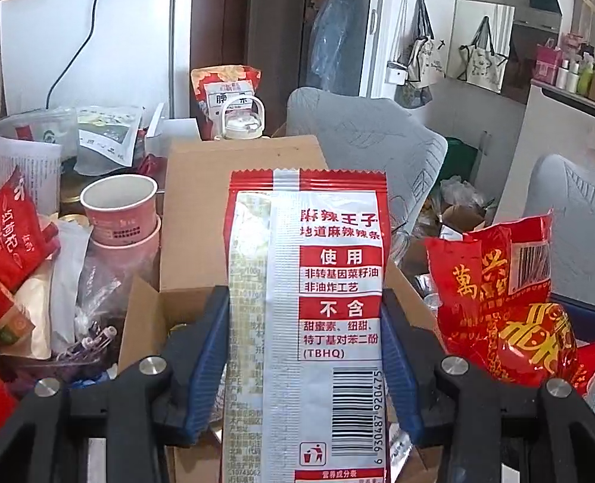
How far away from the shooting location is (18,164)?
36.1cm

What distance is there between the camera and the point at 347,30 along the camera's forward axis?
5.924ft

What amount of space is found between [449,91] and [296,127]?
66.97 inches

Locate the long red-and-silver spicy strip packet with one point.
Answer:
(304, 351)

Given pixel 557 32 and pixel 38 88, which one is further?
pixel 557 32

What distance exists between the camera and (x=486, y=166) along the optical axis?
77.34 inches

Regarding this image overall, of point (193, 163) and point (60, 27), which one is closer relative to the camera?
point (193, 163)

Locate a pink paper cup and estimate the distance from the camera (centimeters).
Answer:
(121,209), 32.8 centimeters

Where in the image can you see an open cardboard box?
[242,162]

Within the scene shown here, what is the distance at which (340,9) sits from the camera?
1772 millimetres

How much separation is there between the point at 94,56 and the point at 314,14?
1.71 m

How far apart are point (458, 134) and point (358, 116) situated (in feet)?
5.56

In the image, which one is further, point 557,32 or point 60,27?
point 557,32

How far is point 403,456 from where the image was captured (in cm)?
25.8

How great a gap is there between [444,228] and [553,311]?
63.27 inches

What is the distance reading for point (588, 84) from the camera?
1079 millimetres

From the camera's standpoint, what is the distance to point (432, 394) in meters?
0.07

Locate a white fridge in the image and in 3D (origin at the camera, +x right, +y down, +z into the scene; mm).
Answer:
[93,42], at (-488, -455, 669)

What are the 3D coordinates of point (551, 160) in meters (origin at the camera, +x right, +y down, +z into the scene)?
(0.486, -0.141, 0.563)

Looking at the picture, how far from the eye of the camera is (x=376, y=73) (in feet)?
5.81

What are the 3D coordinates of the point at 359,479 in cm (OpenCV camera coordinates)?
(1.9, 7.4, 9.4)
